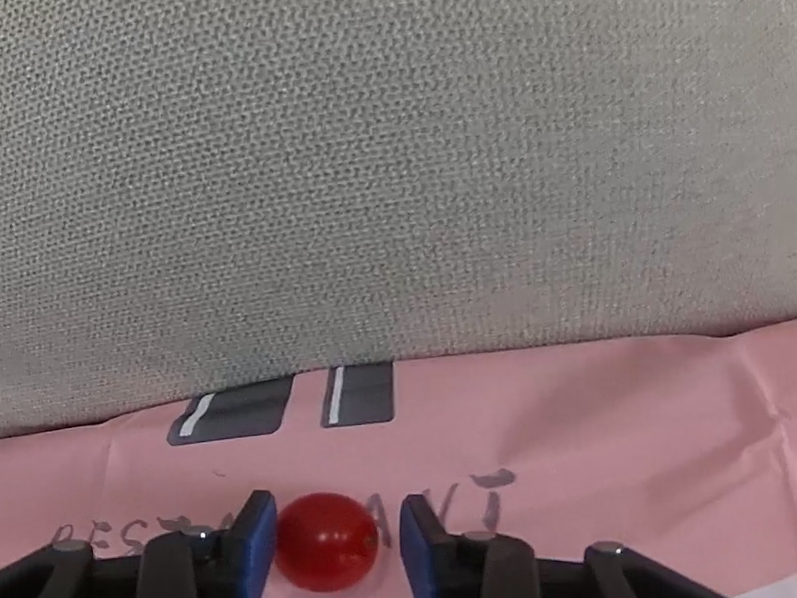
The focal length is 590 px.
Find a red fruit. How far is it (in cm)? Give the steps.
Position in the image: (327, 541)
Edge pixels: (324, 593), (332, 492)
Span in the image = sqrt((332 - 324)**2 + (593 - 492)**2) = 101 px
True span ~ 2.9 cm
Depth = focal length * true span / span in the image = 590 * 2.9 / 101 = 16.9 cm
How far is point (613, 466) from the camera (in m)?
0.16
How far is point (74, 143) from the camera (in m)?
0.16
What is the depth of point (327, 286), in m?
0.19
